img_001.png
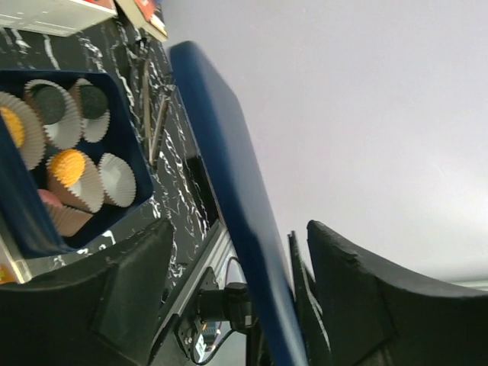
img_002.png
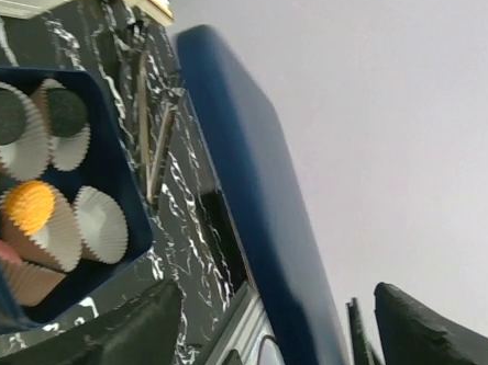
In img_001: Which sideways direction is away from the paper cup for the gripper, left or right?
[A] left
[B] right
B
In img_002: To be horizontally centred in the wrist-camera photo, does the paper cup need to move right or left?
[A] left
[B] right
B
